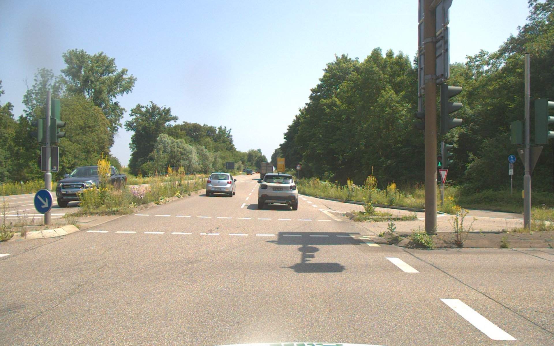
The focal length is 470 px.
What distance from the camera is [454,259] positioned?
358 inches

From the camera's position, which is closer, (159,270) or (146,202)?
(159,270)

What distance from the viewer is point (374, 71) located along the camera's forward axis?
39342 mm

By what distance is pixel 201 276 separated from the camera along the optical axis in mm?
7092

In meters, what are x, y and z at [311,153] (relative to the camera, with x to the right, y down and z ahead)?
(3.61, -1.90, 55.50)

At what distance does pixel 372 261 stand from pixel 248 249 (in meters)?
2.64

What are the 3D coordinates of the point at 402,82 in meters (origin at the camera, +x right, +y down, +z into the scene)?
(10.13, -6.95, 38.85)

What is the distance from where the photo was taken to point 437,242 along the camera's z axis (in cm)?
1043

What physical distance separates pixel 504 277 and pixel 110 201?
1337 centimetres

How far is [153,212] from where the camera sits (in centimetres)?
1720

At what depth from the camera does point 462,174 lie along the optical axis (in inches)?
1393

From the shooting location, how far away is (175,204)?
2171cm

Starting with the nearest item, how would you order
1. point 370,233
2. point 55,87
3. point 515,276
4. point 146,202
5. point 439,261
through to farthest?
point 515,276, point 439,261, point 370,233, point 146,202, point 55,87

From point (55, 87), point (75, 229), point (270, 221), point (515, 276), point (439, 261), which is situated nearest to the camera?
point (515, 276)

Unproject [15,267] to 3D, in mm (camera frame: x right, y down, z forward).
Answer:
(-4323, 1509, 7576)

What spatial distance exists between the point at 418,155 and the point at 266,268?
101 ft

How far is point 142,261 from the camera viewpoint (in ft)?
26.4

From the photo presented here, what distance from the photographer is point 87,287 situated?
6367 millimetres

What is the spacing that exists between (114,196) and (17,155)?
57.1 m

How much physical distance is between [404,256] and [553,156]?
21.8 meters

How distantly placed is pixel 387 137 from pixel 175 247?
2993 centimetres

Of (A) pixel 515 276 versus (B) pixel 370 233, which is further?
(B) pixel 370 233
